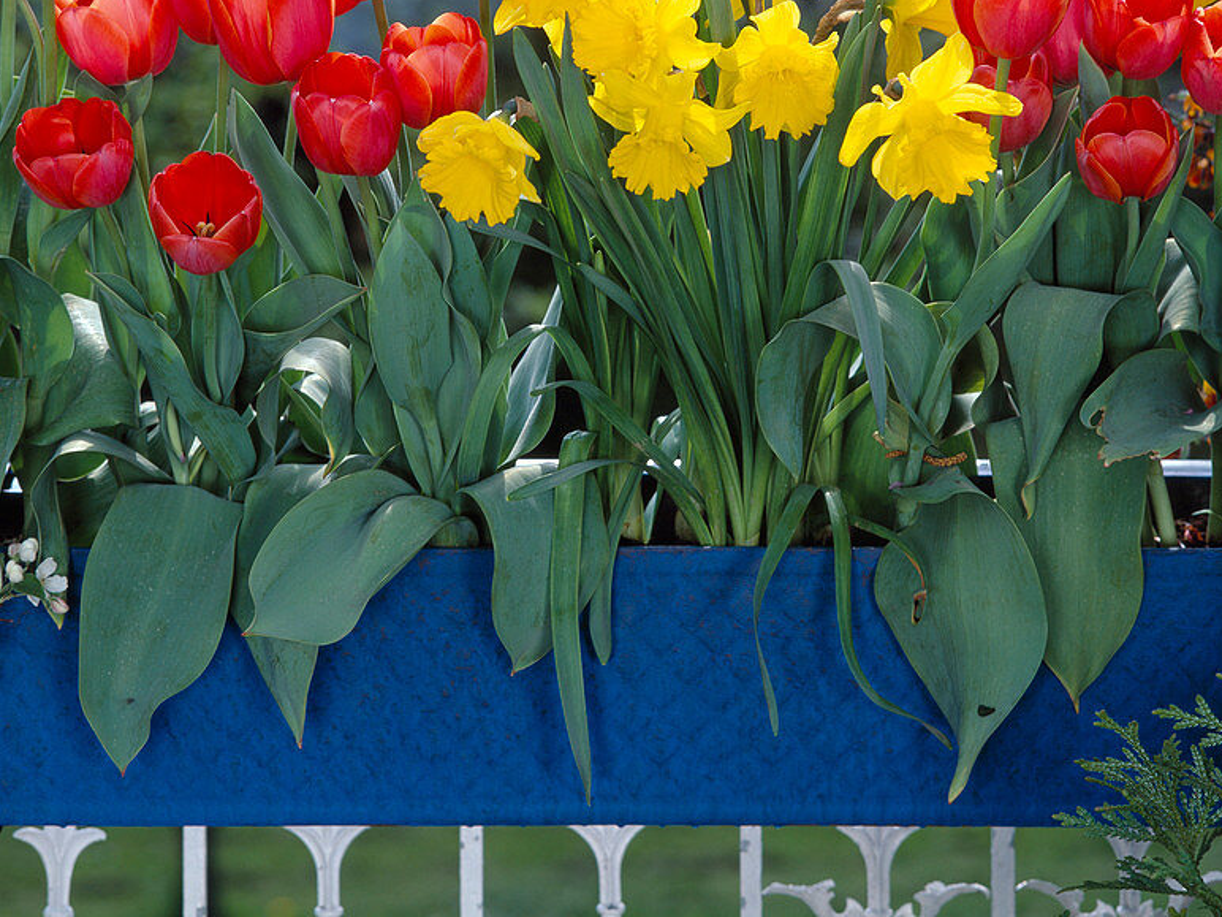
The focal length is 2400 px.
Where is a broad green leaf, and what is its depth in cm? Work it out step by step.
Location: (964, 616)
Opposite edges: (950, 498), (953, 800)
Size in pixels = √((953 - 950)² + (800 - 498)²) = 302 px
Real size ≈ 15.6 cm
Depth = focal length × real size / size in pixels = 2400 × 15.6 / 302 = 124.0 cm
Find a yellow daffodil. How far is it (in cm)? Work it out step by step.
Location: (931, 129)
Opposite edges: (876, 176), (982, 84)
Size in pixels = √((982 - 876)² + (176 - 84)²) = 140 px
Real size ≈ 6.8 cm
Depth = focal length × real size / size in pixels = 2400 × 6.8 / 140 = 116.6 cm
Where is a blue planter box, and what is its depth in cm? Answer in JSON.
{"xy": [651, 713], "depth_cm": 128.5}
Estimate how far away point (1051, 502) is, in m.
1.26
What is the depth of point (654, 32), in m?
1.19
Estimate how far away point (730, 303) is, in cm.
130.0
